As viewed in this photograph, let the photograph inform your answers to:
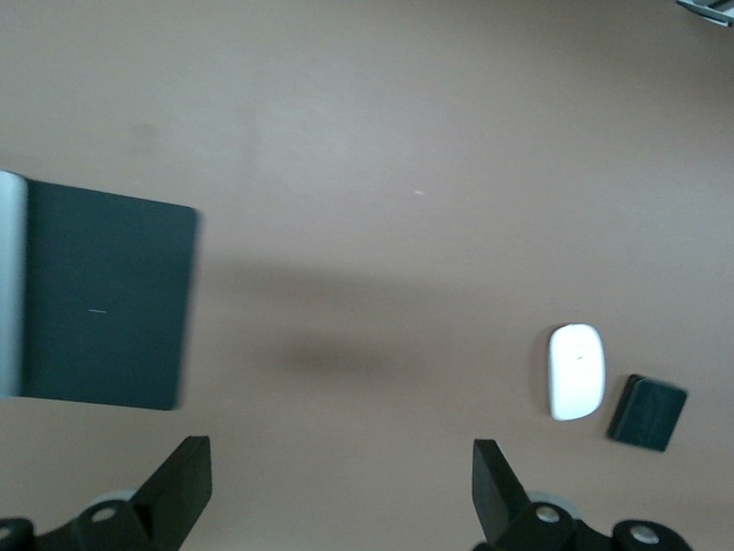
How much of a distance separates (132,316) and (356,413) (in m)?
0.246

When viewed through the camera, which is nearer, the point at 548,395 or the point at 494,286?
the point at 494,286

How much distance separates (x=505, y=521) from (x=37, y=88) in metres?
0.479

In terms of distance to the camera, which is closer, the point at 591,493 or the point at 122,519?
the point at 122,519

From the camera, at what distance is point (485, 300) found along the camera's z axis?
47.5cm

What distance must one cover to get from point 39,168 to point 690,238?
2.184 ft

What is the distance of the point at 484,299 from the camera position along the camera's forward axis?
47.5cm

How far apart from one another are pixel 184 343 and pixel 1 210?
7.62 inches

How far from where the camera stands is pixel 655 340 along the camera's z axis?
1.681ft

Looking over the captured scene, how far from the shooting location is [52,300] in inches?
16.27

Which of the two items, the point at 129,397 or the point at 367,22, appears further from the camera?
the point at 129,397

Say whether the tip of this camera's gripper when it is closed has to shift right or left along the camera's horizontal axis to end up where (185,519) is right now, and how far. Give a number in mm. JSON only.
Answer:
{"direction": "left", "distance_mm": 45}

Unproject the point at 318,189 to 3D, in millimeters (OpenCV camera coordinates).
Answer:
(-51, -88, 431)

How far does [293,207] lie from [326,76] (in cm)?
12.5

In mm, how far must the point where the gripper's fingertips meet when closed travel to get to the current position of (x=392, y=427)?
340

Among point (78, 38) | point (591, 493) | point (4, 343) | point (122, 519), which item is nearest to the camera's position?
point (122, 519)

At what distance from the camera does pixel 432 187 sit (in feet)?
1.461

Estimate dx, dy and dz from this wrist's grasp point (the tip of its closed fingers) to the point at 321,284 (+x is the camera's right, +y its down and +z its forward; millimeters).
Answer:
(-39, -59, 284)

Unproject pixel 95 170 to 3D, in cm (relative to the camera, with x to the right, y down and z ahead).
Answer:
(-25.0, -10.0, 40.1)

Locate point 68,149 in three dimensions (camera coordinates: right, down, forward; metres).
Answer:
(-0.271, -0.117, 0.395)

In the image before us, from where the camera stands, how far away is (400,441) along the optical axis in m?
0.492

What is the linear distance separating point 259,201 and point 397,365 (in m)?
0.220

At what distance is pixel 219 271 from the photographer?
432 millimetres

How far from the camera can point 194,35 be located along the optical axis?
15.41 inches

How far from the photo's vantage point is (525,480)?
1.719ft

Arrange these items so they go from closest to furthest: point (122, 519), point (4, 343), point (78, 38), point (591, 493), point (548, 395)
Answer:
point (122, 519), point (78, 38), point (4, 343), point (548, 395), point (591, 493)

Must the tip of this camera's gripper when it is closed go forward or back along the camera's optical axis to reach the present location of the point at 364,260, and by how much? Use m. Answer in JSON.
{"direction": "forward", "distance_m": 0.285}
